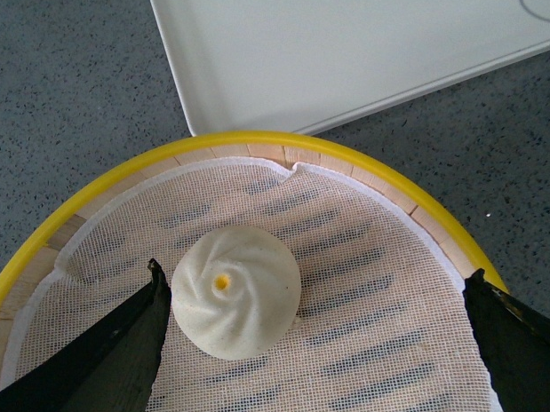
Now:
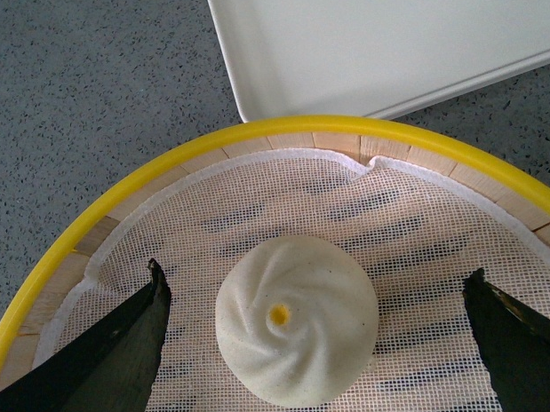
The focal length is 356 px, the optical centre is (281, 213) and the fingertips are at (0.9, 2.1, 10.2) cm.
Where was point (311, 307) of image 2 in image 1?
[246, 275]
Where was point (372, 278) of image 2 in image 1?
[298, 258]
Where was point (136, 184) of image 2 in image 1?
[101, 187]
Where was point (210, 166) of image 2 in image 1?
[164, 172]
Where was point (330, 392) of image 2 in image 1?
[264, 341]
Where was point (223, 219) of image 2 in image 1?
[176, 217]
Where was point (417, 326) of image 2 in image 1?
[333, 293]
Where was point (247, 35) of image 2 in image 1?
[195, 62]
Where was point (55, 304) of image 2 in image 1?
[27, 292]
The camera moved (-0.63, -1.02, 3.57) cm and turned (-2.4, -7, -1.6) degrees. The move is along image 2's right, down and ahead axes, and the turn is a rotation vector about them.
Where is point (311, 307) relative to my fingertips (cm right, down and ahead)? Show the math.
Match in image 1: (246, 275)
Lens distortion: small
Without the rotation = (246, 275) rotated by (2.4, 7, 1.6) degrees = (288, 259)
Shift in y = 259 - 307 = -48 px
Pixels from centre = 259 - 213 = 46 px
Depth = (focal length * move down - pixels from centre * move ahead) / shift = (356 * (-1.02) - 46 * 3.57) / (-48) = (-363.12 - 164.22) / (-48) = -527.34 / (-48) = 11.0 cm
Right of the camera = (x - centre x) * depth / focal length = (311 - 281) * 11.0 / 356 = 0.9 cm
Down from the camera = (y - centre y) * depth / focal length = (307 - 213) * 11.0 / 356 = 2.9 cm
Offset = (right, down, depth) - fingertips = (0.9, 2.9, 11.0) - (0.9, 2.1, 10.2) = (0.0, 0.8, 0.8) cm
Is that point where the fingertips would close? maybe
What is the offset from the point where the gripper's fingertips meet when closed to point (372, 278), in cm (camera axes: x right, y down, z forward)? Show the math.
Match in image 1: (298, 258)
Lens distortion: small
Without the rotation = (298, 258) rotated by (2.4, 7, 1.6) degrees = (341, 244)
Shift in y = 244 - 278 = -34 px
Pixels from centre = 244 - 213 = 31 px
Depth = (focal length * move down - pixels from centre * move ahead) / shift = (356 * (-1.02) - 31 * 3.57) / (-34) = (-363.12 - 110.67) / (-34) = -473.79 / (-34) = 13.9 cm
Right of the camera = (x - centre x) * depth / focal length = (372 - 281) * 13.9 / 356 = 3.6 cm
Down from the camera = (y - centre y) * depth / focal length = (278 - 213) * 13.9 / 356 = 2.5 cm
Offset = (right, down, depth) - fingertips = (3.6, 2.5, 13.9) - (0.9, 2.1, 10.2) = (2.7, 0.4, 3.7) cm
Is that point where the fingertips would close? no
